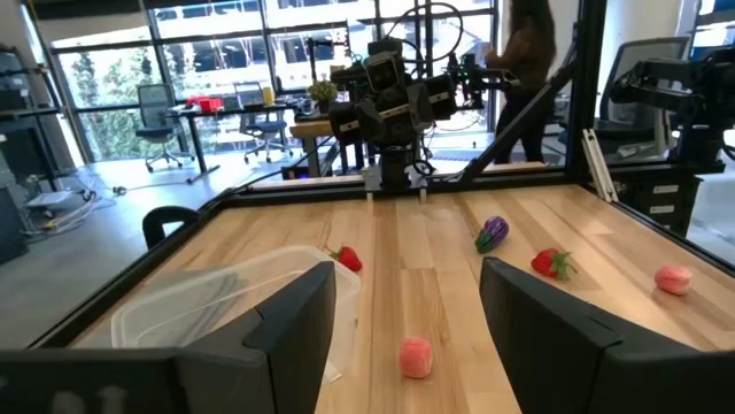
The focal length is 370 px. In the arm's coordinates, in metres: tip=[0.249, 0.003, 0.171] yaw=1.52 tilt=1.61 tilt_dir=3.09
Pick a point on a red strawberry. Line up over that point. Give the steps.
Red strawberry: pixel (346, 252)
Going straight down, the gripper lands: below the image
Error right in the image: about -0.055 m
Error up in the image: about 0.349 m
Image right, in the arm's axes = (cos(yaw), sin(yaw)) = (cos(1.52), sin(1.52)) = (0.051, 0.999)
Image up, in the arm's axes = (-sin(yaw), cos(yaw)) = (-0.999, 0.051)
Move = error right * image right + error up * image up = -0.055 * (0.051, 0.999) + 0.349 * (-0.999, 0.051) = (-0.351, -0.037) m
Goal = tip + move = (0.249, 0.003) + (-0.351, -0.037) = (-0.102, -0.034) m
Length of the move = sqrt((-0.351)^2 + (-0.037)^2) = 0.353 m
Lined up before moving (within 0.02 m)? 0.353 >= 0.02, so no
